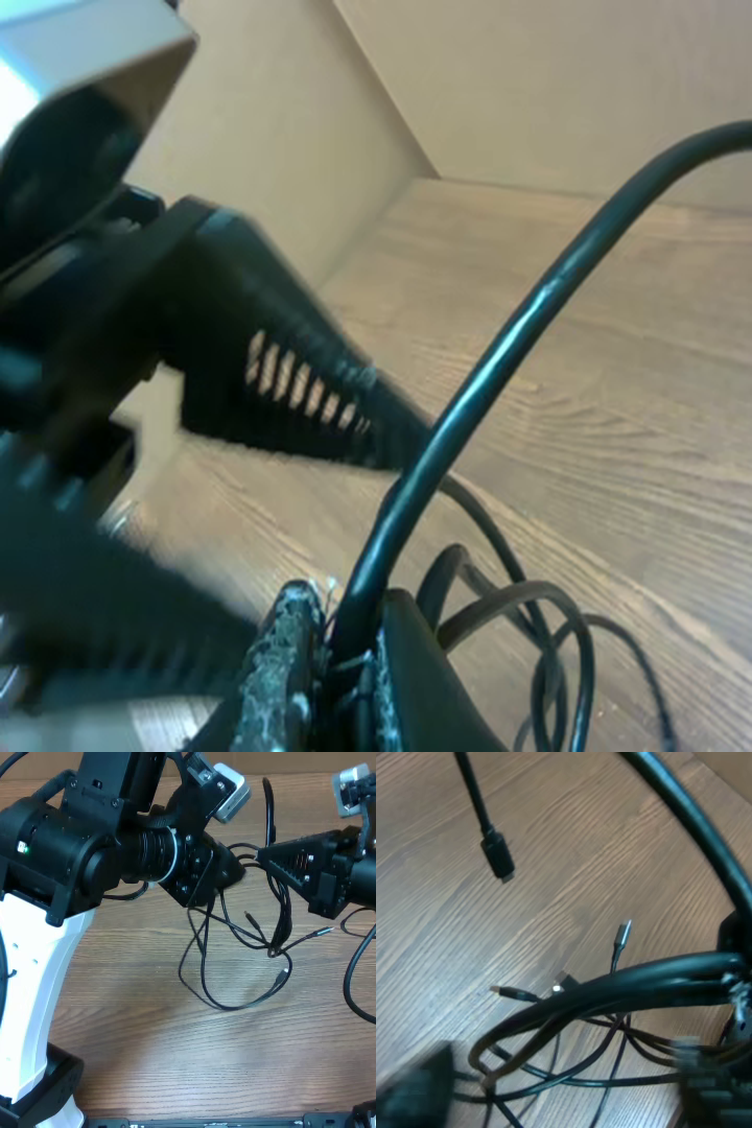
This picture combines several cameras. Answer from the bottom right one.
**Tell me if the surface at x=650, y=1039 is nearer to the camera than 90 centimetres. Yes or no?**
Yes.

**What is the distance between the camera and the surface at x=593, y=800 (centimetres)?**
66.4 centimetres.

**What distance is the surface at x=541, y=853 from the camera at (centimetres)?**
59.3 centimetres.

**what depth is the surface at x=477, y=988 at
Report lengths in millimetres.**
492 millimetres.

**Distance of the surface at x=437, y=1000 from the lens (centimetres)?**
47.2 centimetres.

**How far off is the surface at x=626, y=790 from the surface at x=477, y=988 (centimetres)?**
50.0 centimetres.

